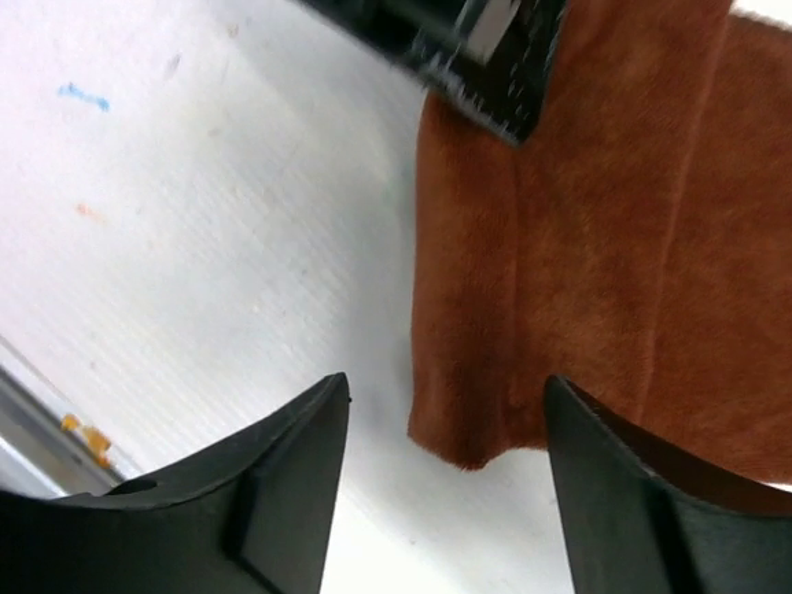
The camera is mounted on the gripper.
Q: Side of the rust-brown towel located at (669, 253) with respect to the end effector: left or right? Answer in JSON.
A: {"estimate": "right"}
Q: what depth is the rust-brown towel at
Use mm. No need to be exact. Answer in JSON.
A: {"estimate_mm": 180}
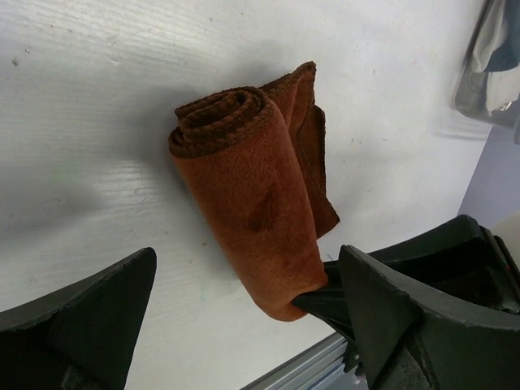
Q: what depth is the rust-brown towel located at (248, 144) at
Use mm. No need to be exact. Answer in JSON.
A: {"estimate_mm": 150}
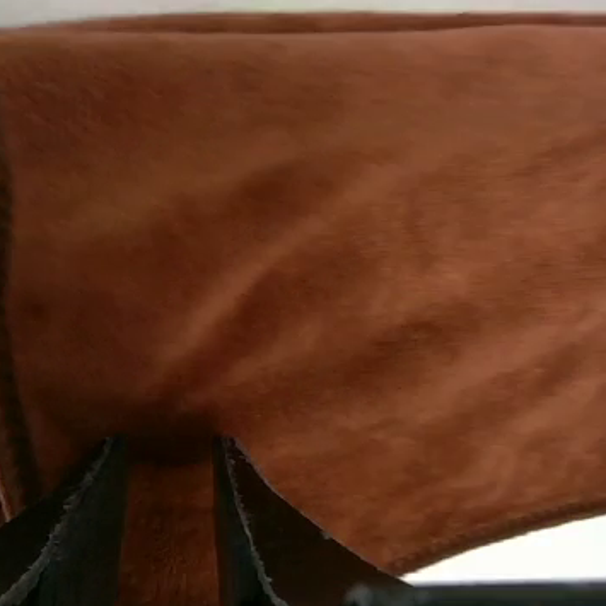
Q: what depth is the rust-brown towel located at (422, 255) at
Use mm. No need to be exact. Answer in JSON.
A: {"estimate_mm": 154}
